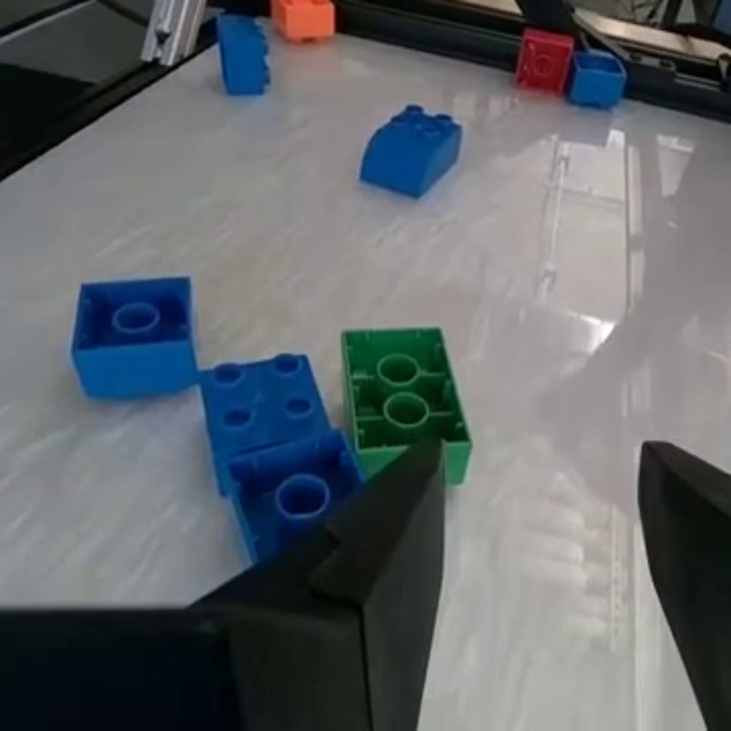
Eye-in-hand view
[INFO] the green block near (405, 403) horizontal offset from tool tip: left: 2.8cm
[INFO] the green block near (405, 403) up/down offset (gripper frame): down: 2.1cm
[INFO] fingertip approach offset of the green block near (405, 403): 7.6cm
